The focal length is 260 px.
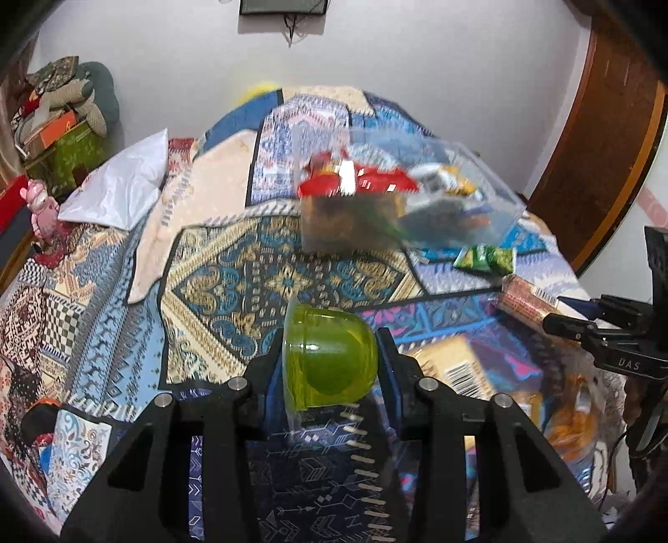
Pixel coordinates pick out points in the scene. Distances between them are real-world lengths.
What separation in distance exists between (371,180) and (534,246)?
29.7 centimetres

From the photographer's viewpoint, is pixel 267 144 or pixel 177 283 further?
pixel 267 144

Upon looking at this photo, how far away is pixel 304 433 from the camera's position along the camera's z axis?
5.31 inches

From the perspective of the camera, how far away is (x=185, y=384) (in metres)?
0.145

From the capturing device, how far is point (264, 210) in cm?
27.6

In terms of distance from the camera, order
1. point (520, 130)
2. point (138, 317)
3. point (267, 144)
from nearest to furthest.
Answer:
point (138, 317) → point (267, 144) → point (520, 130)

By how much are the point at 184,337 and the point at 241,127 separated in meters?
0.470

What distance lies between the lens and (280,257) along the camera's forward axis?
9.22 inches

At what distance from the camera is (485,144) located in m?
1.396

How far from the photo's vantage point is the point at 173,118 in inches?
39.84

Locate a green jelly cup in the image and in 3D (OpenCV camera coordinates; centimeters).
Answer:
[328, 364], at (-0.3, 3.8, 9.8)

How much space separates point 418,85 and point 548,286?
1.339m

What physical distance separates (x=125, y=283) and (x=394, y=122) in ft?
1.925

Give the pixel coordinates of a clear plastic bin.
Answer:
(401, 205)

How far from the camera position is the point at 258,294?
0.207m

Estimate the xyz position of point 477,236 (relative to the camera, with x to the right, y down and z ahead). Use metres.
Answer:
(0.164, -0.038, 0.262)

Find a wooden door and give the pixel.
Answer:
(601, 146)

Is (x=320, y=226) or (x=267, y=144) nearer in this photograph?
(x=320, y=226)

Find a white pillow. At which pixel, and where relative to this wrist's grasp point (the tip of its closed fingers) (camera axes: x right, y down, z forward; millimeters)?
[121, 188], offset (-610, -267, 388)

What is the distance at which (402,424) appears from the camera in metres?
0.062

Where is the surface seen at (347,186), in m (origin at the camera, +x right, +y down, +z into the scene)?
(0.009, -0.060, 0.179)
